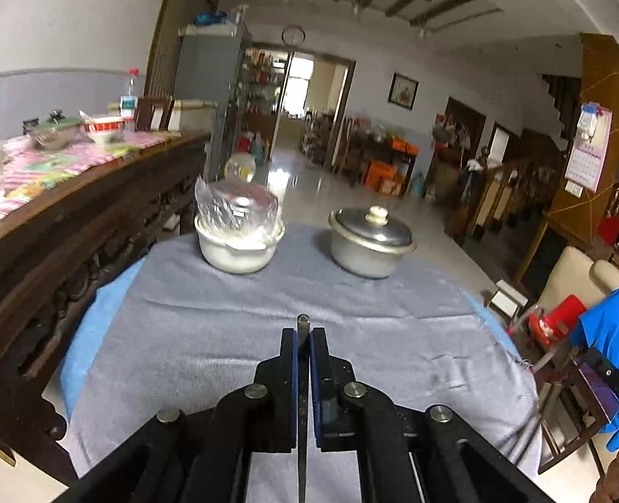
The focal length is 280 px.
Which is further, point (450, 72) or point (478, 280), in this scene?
point (450, 72)

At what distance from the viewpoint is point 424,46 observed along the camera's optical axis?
3.57m

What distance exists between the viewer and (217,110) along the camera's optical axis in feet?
8.09

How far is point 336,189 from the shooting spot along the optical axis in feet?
12.26

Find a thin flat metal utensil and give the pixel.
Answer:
[301, 407]

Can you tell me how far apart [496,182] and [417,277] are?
298.3 centimetres

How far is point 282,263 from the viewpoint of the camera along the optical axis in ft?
2.00

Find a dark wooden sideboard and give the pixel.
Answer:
(40,243)

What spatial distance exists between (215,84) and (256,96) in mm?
1949

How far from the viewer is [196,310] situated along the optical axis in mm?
422

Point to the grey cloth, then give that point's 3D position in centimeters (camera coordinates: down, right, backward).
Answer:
(254, 339), at (13.3, -8.3, -40.3)

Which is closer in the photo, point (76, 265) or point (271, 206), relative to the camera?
point (76, 265)

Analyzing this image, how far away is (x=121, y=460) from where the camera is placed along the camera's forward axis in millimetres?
42

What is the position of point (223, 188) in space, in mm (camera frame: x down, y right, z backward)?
(-120, -161, -499)

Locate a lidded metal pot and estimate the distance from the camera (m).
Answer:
(370, 243), 0.581 m

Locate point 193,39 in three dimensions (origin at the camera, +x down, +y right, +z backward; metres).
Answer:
(-2.225, -1.166, -2.087)

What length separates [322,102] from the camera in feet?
14.48

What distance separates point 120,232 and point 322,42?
15.545 ft

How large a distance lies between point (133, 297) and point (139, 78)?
2281mm

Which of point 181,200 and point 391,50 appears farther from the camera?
point 391,50

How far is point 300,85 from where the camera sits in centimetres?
424.7
